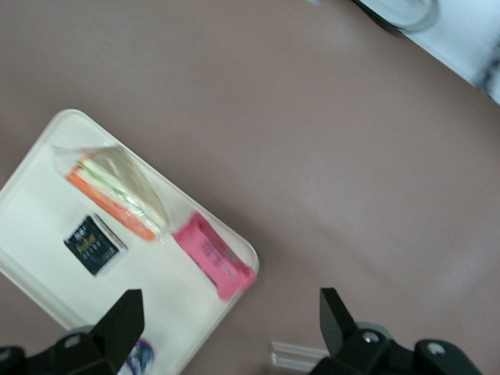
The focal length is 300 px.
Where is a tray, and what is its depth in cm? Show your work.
Location: (42, 207)
Edges: (17, 169), (208, 336)
Span in the image = √((208 − 17)² + (336 − 169)²) = 254 px
Real span ≈ 39.3 cm
Depth = focal length × real span / span in the image = 300 × 39.3 / 254 = 46.4 cm
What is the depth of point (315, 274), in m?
0.424
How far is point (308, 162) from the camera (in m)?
0.431
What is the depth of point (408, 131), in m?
0.421
